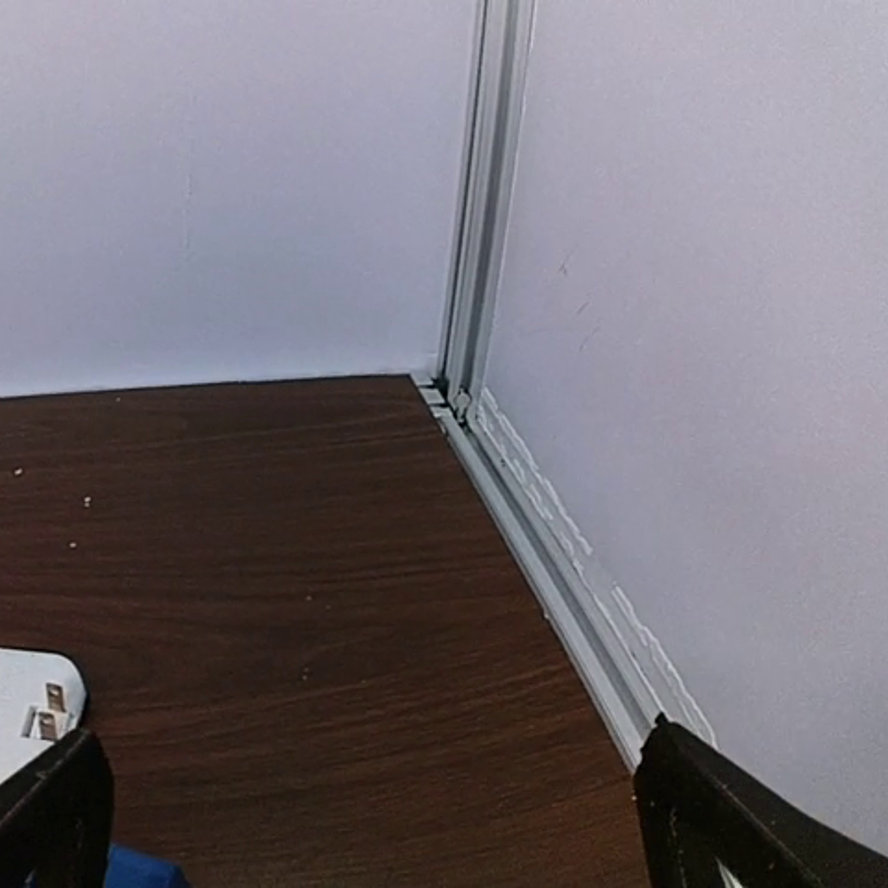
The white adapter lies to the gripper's left.
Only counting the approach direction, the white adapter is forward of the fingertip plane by 0.06 m.
